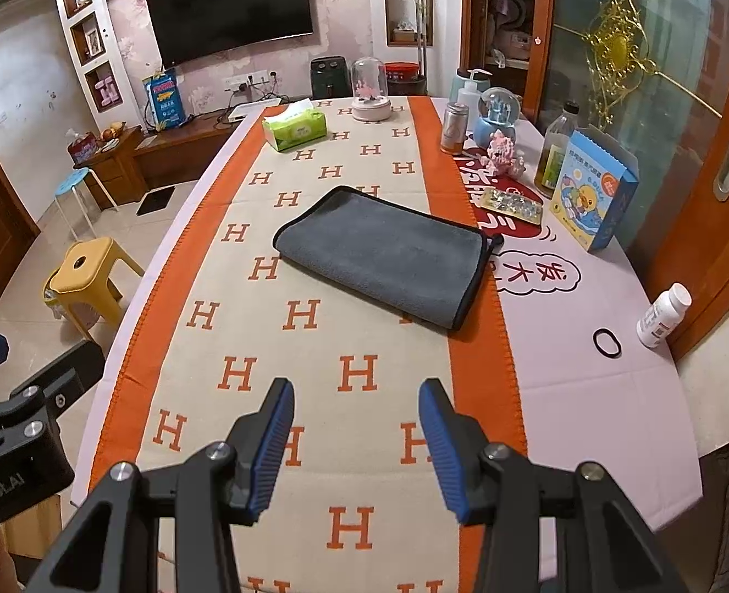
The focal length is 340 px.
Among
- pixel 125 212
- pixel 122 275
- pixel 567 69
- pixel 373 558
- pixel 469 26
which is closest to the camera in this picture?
pixel 373 558

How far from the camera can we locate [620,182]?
1.223ft

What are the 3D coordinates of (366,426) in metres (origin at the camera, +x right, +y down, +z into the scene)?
(0.003, 0.139, 0.342)

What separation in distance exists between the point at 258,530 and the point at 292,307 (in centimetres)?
28.4

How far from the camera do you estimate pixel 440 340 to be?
402 mm

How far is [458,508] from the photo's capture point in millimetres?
70

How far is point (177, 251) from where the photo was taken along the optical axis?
20.97 inches

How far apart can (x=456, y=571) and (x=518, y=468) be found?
0.283m

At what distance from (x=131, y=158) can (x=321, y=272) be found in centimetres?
234.8

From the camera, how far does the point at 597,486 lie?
0.198ft

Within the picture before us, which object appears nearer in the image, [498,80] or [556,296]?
[556,296]

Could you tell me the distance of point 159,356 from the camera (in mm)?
402

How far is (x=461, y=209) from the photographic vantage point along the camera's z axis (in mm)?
554

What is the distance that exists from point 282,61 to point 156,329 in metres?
2.131

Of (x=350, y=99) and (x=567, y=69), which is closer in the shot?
(x=567, y=69)

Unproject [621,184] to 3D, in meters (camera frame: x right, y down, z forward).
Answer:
(0.387, -0.168, 0.374)

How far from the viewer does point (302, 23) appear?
155.3cm
